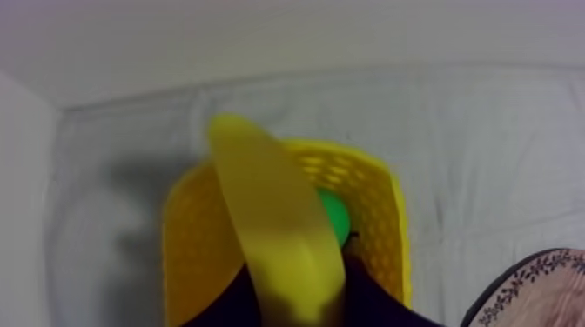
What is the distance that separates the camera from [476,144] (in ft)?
1.227

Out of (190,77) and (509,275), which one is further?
(190,77)

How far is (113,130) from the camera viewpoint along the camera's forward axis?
1.361 feet

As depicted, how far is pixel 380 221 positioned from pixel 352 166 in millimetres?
53

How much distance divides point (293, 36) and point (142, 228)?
0.947ft

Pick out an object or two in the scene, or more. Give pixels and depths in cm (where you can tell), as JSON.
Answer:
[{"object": "green fruit", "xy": [336, 216]}, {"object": "yellow basket", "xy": [382, 236], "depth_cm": 27.2}, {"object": "yellow banana", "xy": [274, 236]}]

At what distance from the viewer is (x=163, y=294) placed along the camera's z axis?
0.359m

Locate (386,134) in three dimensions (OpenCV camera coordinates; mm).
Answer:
(111, -38, 385)

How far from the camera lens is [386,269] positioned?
0.853 feet

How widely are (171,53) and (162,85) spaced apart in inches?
2.74

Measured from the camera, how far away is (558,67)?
38.9 centimetres

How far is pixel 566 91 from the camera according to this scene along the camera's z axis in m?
0.384

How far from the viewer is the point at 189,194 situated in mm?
276

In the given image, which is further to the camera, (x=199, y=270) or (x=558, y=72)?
(x=558, y=72)

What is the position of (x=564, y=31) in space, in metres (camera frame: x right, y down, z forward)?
(0.367, -0.182, 0.314)

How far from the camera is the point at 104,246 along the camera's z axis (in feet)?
1.239

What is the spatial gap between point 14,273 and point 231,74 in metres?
0.394

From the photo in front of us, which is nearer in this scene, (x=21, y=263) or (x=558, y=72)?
(x=21, y=263)
